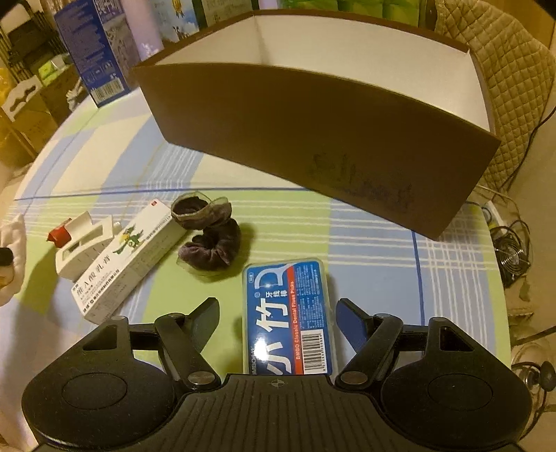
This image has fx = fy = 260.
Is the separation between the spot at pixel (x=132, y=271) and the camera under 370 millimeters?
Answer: yes
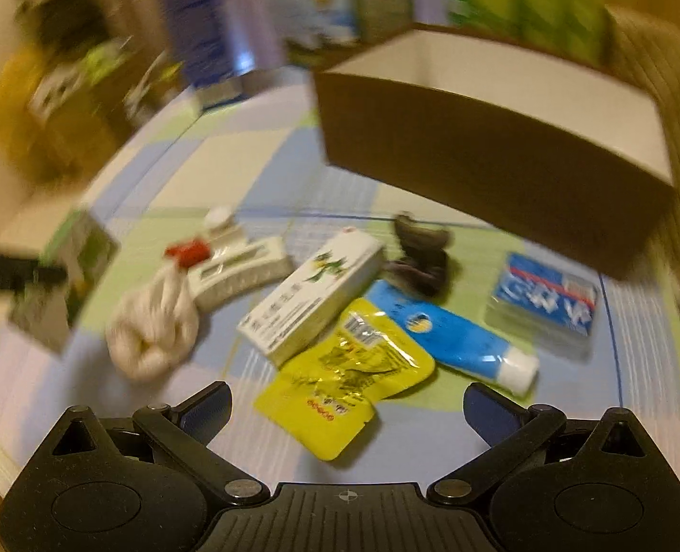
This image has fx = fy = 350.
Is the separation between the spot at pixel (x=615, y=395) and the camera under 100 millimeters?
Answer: no
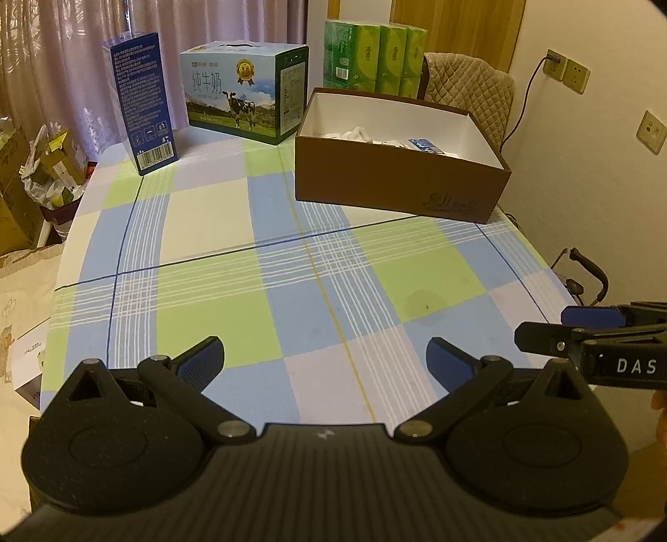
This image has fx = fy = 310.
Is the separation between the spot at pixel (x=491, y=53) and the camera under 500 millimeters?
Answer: no
